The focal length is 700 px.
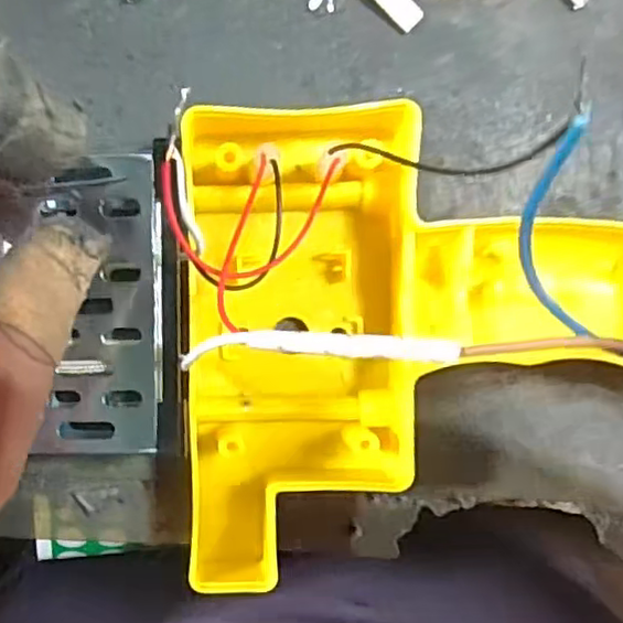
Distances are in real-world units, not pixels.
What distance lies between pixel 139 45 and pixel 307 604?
182 mm

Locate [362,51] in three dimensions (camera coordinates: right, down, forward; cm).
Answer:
(1.1, -7.1, 21.4)

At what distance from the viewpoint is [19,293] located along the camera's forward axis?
0.130m

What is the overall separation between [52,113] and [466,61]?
0.450 ft

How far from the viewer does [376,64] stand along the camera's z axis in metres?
0.215

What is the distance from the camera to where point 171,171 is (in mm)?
143

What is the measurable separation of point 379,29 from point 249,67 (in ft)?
0.125

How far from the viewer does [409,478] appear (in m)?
0.188

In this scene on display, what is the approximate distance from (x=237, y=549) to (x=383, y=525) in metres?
0.047

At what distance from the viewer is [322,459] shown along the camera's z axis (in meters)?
0.202

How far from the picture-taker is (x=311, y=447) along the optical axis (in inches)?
8.01

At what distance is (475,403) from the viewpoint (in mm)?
220

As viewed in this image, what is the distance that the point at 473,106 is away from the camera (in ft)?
0.721

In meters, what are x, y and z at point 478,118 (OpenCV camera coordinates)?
(0.043, -0.053, 0.220)

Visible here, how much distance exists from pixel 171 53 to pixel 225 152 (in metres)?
0.041

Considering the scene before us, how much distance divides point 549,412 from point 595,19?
113mm

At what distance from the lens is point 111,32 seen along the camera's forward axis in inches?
7.81

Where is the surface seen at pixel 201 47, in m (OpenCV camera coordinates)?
(-0.033, -0.072, 0.202)
